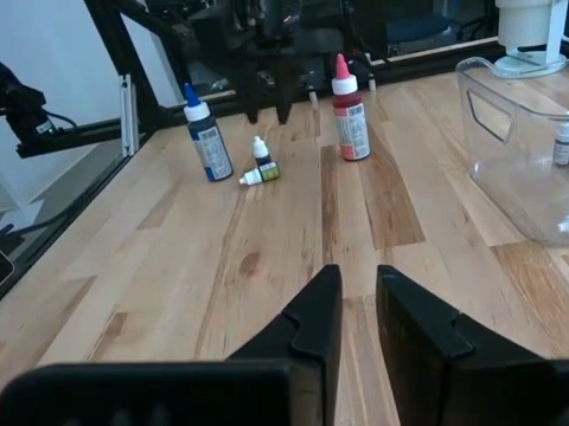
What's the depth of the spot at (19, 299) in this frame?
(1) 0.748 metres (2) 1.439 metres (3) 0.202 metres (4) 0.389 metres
(4) 0.389 metres
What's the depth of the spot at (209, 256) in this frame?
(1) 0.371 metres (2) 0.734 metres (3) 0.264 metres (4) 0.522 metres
(1) 0.371 metres
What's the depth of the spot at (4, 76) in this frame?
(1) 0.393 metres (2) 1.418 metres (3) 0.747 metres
(3) 0.747 metres
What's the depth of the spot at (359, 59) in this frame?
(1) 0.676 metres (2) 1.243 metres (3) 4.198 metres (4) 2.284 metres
(1) 0.676 metres
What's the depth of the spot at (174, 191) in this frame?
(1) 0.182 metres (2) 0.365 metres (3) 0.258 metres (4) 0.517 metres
(4) 0.517 metres
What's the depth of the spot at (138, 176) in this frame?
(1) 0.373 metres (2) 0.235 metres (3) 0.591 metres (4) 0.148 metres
(3) 0.591 metres
